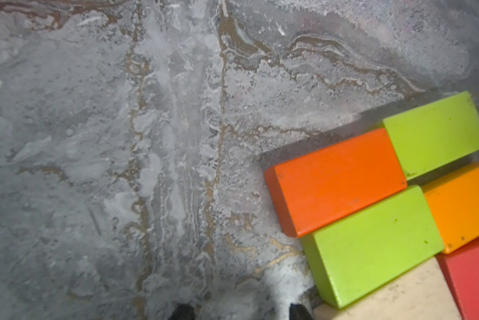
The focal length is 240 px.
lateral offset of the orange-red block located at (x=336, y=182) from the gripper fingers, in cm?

Close to 3.9 centimetres to the right.

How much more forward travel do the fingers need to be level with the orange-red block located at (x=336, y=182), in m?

Estimated 0.029 metres.

